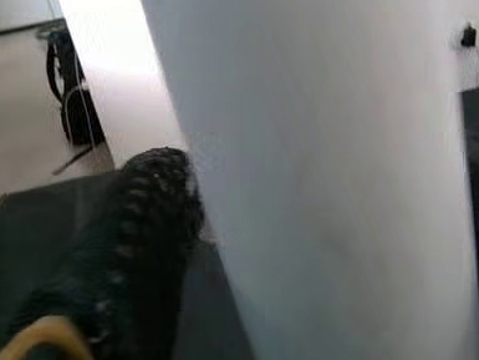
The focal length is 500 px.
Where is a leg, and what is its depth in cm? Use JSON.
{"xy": [302, 102], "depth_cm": 5.5}
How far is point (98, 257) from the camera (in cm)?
6.3
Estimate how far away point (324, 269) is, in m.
0.06
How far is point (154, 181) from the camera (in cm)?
7.7
